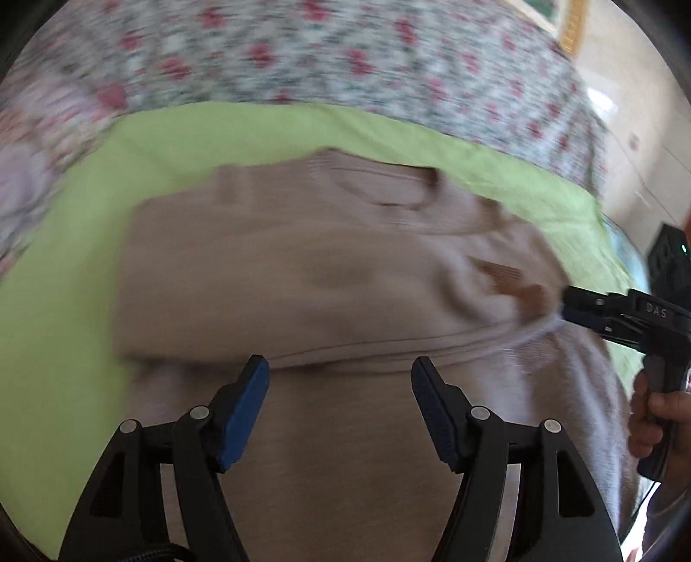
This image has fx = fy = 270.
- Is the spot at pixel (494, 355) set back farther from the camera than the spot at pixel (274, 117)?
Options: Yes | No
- No
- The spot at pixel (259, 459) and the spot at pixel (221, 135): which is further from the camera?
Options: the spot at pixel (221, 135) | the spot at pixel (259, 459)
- the spot at pixel (221, 135)
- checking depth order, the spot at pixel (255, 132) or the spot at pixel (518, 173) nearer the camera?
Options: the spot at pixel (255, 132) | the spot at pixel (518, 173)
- the spot at pixel (255, 132)
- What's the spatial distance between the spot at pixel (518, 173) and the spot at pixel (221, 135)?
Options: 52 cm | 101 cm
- 52 cm
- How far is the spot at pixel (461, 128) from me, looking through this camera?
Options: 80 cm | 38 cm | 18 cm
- 38 cm
